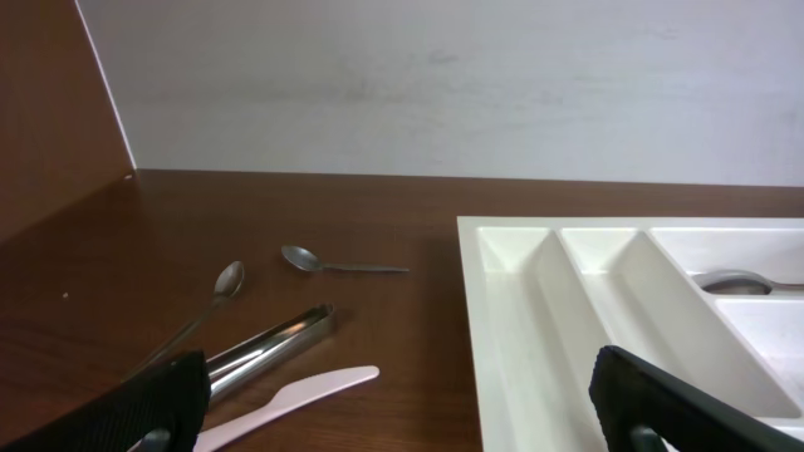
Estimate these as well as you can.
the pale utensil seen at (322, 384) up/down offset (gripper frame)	down: 0.161 meters
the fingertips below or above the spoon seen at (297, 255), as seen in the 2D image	below
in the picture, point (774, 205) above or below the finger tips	above
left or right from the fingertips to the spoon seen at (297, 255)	left
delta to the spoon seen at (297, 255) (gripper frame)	left: 0.110 meters / down: 0.140 meters / forward: 0.295 meters
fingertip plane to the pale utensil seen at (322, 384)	0.144 meters
